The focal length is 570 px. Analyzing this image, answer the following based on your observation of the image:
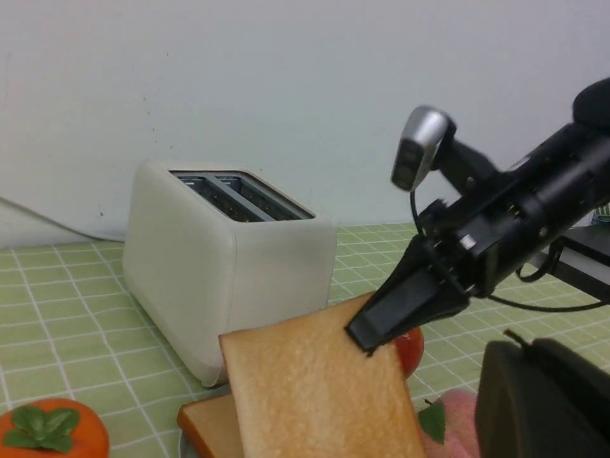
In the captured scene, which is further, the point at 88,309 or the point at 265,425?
the point at 88,309

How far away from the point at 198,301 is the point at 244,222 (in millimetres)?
82

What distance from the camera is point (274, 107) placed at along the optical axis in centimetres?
84.4

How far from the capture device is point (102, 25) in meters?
0.664

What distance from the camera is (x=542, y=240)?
0.361 m

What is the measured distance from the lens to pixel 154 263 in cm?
56.6

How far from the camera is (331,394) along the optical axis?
36.1 centimetres

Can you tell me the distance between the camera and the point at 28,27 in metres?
0.622

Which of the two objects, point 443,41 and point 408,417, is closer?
point 408,417

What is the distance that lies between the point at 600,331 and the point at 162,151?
689 mm

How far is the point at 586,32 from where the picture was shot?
1180 millimetres

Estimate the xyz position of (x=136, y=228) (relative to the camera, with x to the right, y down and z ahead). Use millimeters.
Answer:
(-177, -1, 604)

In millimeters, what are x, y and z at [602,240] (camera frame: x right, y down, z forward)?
(676, 26, 1322)

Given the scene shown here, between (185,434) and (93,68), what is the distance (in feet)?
1.481

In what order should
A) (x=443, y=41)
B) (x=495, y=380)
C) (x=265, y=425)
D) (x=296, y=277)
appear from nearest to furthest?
(x=495, y=380), (x=265, y=425), (x=296, y=277), (x=443, y=41)

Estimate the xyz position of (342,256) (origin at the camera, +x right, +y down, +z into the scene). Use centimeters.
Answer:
(6.0, 4.4, 91.2)

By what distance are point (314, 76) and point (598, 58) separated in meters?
0.738

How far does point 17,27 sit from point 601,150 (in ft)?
1.898

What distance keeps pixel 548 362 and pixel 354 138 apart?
87.4 centimetres

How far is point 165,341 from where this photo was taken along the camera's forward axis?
574mm

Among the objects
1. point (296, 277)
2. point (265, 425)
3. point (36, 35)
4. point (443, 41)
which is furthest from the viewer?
point (443, 41)

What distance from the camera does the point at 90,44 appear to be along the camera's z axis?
66.5cm

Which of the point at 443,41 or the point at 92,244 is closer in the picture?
the point at 92,244
